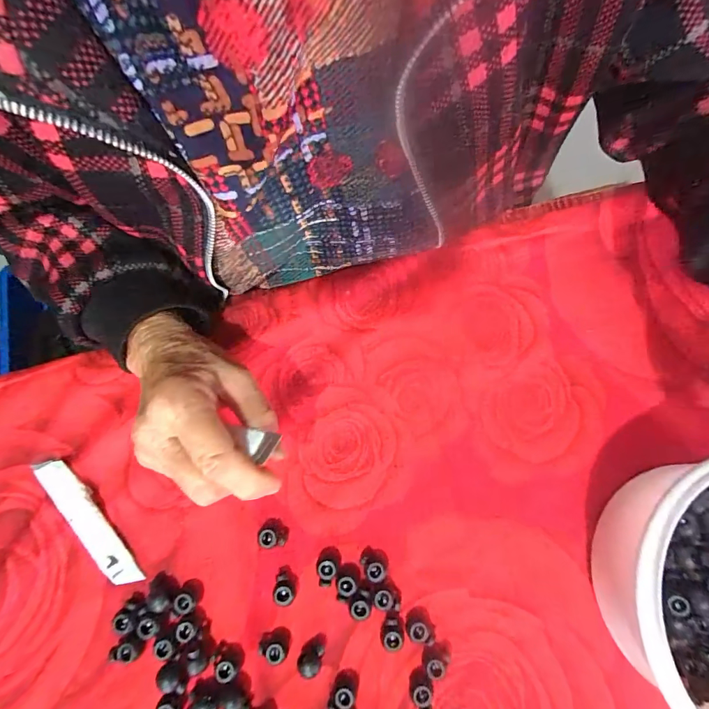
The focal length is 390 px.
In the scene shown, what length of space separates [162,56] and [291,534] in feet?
0.903

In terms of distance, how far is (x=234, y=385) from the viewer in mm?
228

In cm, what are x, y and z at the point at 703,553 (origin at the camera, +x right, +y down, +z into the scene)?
(22.2, 12.6, 24.9)

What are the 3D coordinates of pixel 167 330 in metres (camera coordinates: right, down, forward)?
(-0.119, -0.015, 0.249)

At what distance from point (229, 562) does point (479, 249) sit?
0.991 ft

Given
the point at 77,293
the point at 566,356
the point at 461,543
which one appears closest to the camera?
the point at 77,293

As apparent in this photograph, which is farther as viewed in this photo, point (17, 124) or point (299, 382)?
point (299, 382)

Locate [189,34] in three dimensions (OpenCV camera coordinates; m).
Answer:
(-0.059, -0.115, 0.141)

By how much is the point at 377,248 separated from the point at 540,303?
14.1cm

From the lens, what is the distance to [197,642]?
24.7 cm

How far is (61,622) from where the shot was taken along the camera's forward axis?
0.845 feet

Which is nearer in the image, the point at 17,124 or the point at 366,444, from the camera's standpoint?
the point at 17,124

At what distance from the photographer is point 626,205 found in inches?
13.06

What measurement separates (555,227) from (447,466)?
0.718 feet

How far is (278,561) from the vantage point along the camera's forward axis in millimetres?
274

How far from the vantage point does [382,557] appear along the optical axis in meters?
0.273

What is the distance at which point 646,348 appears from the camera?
30.5 cm

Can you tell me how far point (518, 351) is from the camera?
306mm

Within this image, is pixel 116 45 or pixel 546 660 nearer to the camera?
pixel 116 45

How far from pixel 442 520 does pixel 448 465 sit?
38mm

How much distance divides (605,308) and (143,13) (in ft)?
1.101

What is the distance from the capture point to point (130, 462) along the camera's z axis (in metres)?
0.278

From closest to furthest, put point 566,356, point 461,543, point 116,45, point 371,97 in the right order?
point 116,45 → point 371,97 → point 461,543 → point 566,356
